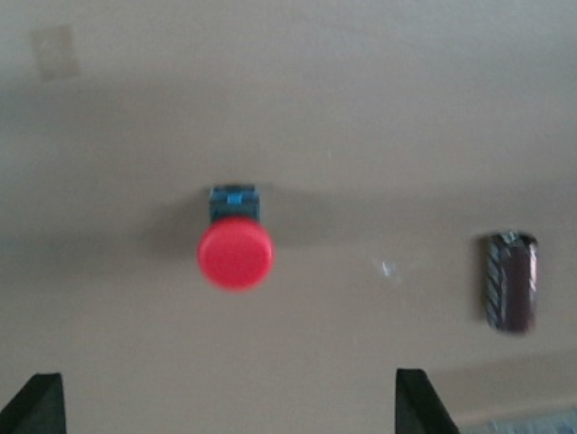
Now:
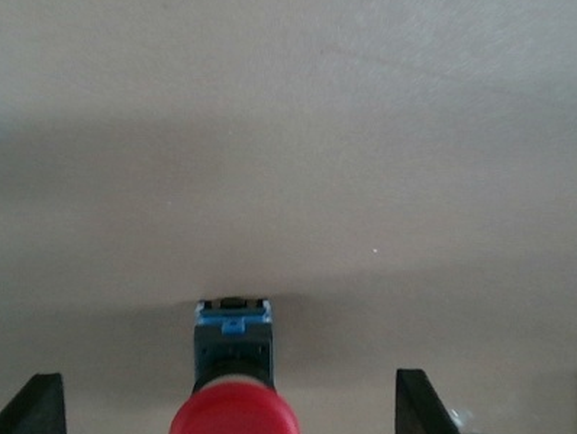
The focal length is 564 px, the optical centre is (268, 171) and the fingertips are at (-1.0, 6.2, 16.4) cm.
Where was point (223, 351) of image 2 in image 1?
[228, 212]
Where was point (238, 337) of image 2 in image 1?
[237, 206]
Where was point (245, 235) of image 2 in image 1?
[242, 143]
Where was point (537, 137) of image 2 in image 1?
[440, 78]
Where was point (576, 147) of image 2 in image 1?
[467, 85]
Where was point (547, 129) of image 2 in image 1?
[447, 73]
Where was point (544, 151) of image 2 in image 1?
[445, 88]
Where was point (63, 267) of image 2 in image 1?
[122, 166]
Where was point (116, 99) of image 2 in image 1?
[155, 52]
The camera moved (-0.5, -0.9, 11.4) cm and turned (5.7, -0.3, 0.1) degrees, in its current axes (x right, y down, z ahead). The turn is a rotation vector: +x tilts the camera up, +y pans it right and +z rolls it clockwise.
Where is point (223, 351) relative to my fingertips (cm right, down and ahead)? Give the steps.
In image 1: (228, 212)
Lens distortion: small
Corrected for the turn = (228, 212) rotated by (-5.7, 0.3, -0.1) degrees = (231, 269)
Shift in y = 269 − 351 = -82 px
Pixels from centre = 269 − 171 = 98 px
Depth = (focal length × move down − pixels from centre × move ahead) / shift = (564 × (-0.9) − 98 × 11.4) / (-82) = (-507.6 − 1117.2) / (-82) = -1624.8 / (-82) = 19.8 cm
Right of the camera = (x − centre x) × depth / focal length = (223 − 268) × 19.8 / 564 = -1.6 cm
Down from the camera = (y − centre y) × depth / focal length = (351 − 171) × 19.8 / 564 = 6.3 cm
Offset = (right, down, depth) − fingertips = (-1.6, 6.3, 19.8) − (-1.0, 6.2, 16.4) = (-0.6, 0.1, 3.4) cm
Would closing now pinch that exact spot? no
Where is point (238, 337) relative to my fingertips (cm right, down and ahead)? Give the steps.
In image 1: (237, 206)
Lens distortion: small
Corrected for the turn = (237, 206) rotated by (-5.7, 0.3, -0.1) degrees = (240, 263)
Shift in y = 263 − 337 = -74 px
Pixels from centre = 263 − 171 = 92 px
Depth = (focal length × move down − pixels from centre × move ahead) / shift = (564 × (-0.9) − 92 × 11.4) / (-74) = (-507.6 − 1048.8) / (-74) = -1556.4 / (-74) = 21.0 cm
Right of the camera = (x − centre x) × depth / focal length = (238 − 268) × 21.0 / 564 = -1.1 cm
Down from the camera = (y − centre y) × depth / focal length = (337 − 171) × 21.0 / 564 = 6.2 cm
Offset = (right, down, depth) − fingertips = (-1.1, 6.2, 21.0) − (-1.0, 6.2, 16.4) = (-0.1, 0.0, 4.6) cm
Would closing now pinch that exact spot? no
